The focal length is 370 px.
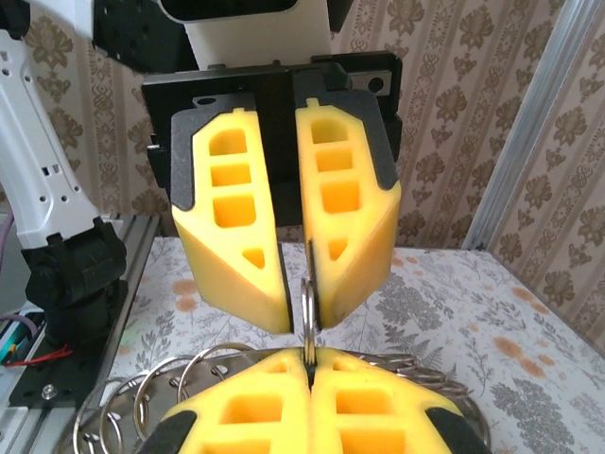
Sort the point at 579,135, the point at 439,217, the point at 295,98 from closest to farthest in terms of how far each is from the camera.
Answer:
the point at 295,98 → the point at 579,135 → the point at 439,217

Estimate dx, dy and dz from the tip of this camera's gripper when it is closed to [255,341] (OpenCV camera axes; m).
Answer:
(-0.067, 0.116, 0.393)

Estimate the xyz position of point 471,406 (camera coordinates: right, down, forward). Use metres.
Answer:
(0.201, 0.218, 0.443)

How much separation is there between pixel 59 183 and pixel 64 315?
146 millimetres

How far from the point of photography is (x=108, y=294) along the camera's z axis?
48.0cm

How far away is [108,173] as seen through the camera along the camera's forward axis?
2.217 ft

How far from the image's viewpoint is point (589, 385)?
51.2 centimetres

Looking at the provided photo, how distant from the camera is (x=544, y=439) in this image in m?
0.425

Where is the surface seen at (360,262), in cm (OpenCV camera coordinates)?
(1.3, 0.9, 9.0)

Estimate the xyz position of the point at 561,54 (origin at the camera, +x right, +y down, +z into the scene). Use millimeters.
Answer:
(488, -328, 694)

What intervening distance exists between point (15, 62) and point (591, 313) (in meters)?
0.866

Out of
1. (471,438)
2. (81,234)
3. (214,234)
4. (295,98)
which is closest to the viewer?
(471,438)

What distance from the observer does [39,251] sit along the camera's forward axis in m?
0.352

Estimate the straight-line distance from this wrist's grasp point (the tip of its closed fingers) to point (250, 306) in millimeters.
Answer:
22

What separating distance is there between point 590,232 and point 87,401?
31.20 inches

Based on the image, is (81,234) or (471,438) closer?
(471,438)

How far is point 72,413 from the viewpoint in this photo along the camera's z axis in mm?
365

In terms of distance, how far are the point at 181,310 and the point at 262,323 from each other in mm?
463

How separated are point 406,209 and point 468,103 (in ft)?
0.821

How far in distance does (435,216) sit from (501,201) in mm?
150

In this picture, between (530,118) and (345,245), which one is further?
(530,118)

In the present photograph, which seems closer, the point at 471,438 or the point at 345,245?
the point at 471,438

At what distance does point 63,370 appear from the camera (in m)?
0.394

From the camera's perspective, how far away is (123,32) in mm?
207

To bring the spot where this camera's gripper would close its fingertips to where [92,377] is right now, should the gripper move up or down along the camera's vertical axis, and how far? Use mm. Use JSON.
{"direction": "down", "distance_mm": 127}

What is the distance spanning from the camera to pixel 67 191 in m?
0.364

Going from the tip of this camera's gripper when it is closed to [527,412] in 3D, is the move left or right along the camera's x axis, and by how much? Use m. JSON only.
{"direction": "right", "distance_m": 0.276}
